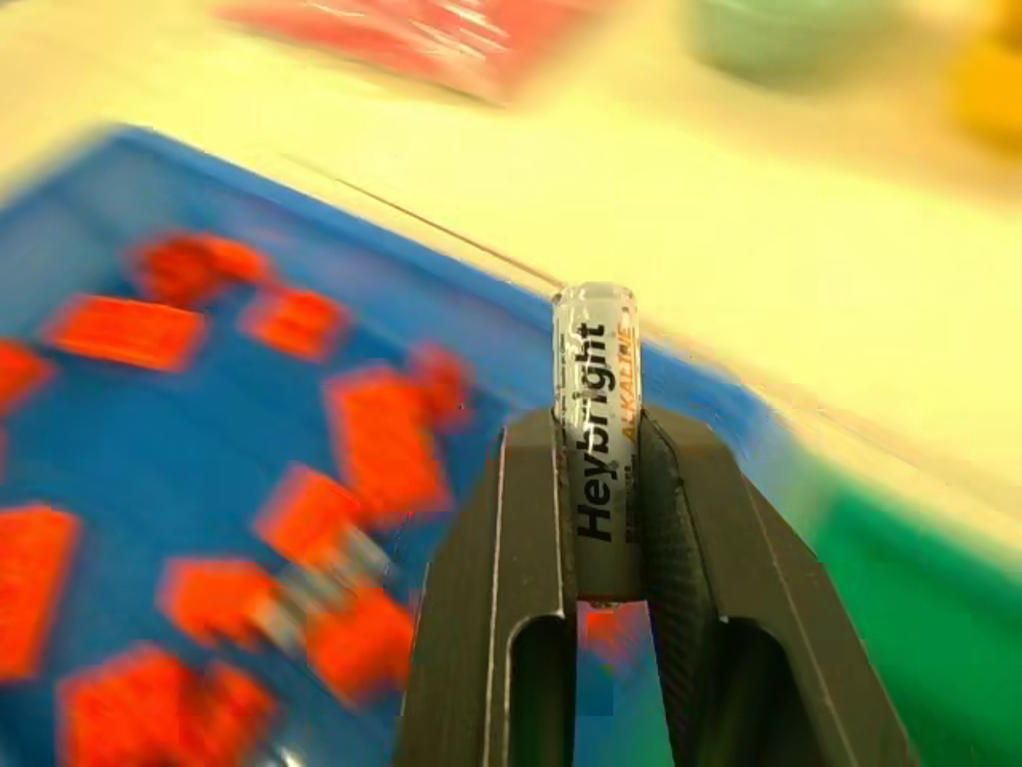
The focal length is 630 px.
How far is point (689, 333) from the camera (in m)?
0.274
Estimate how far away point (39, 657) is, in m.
0.214
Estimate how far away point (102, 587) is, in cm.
22.7
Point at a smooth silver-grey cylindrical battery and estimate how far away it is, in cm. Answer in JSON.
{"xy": [598, 366], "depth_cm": 9.0}
